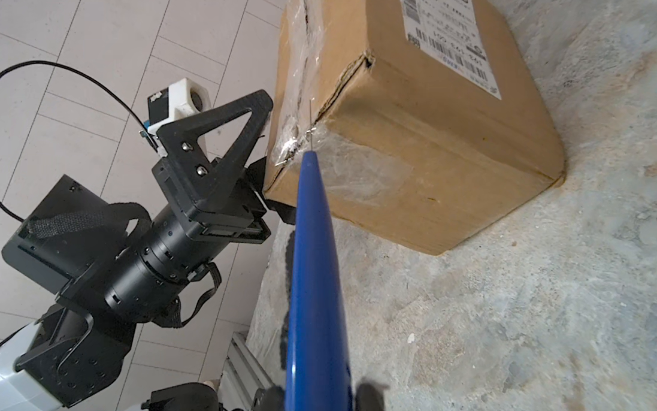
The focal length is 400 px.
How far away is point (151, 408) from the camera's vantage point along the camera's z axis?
1.396 feet

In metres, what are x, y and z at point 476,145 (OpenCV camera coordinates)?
(0.083, -0.032, 0.231)

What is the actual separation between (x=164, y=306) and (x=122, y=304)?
3.2 centimetres

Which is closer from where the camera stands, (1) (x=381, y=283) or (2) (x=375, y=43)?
(2) (x=375, y=43)

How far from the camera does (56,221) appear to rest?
11.17 inches

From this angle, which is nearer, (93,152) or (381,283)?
(381,283)

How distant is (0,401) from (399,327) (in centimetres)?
32.8

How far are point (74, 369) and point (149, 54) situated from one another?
55.7 centimetres

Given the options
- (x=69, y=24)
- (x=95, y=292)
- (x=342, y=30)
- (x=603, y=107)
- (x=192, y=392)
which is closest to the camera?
(x=342, y=30)

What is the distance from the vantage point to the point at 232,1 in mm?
760

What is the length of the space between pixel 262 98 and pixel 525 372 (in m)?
0.227

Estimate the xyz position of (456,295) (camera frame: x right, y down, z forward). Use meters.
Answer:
(0.096, 0.064, 0.316)

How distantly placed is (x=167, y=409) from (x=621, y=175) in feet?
1.443

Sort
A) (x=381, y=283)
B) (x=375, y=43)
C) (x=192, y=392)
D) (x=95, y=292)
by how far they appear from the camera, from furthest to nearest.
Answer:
1. (x=192, y=392)
2. (x=381, y=283)
3. (x=95, y=292)
4. (x=375, y=43)

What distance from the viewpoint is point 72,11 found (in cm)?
65.4

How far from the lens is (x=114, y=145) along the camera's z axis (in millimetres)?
688

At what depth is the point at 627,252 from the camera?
0.220m

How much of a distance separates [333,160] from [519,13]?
0.731 feet

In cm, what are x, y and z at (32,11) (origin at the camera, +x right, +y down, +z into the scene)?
(-49.2, -30.3, 63.2)

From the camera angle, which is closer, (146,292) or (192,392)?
(146,292)

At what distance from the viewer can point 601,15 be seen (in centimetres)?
26.9

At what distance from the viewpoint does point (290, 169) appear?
25.1 centimetres

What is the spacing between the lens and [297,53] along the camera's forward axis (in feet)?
0.899
